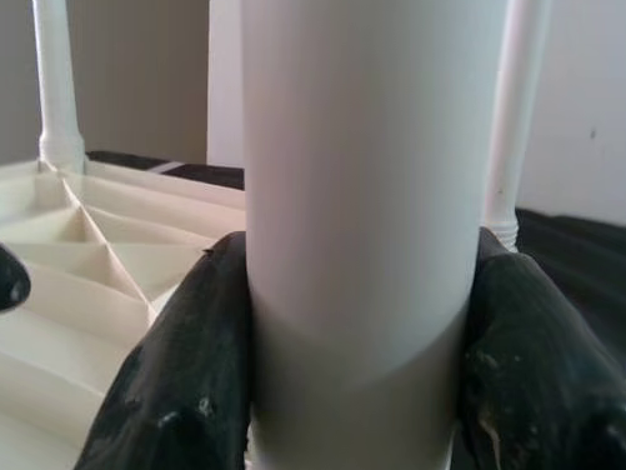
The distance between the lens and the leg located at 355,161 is 59 mm.
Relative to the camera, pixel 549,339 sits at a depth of 61 mm.
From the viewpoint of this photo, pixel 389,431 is 72 mm away.
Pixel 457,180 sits 63 mm from the camera.
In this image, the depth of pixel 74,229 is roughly 340 mm.
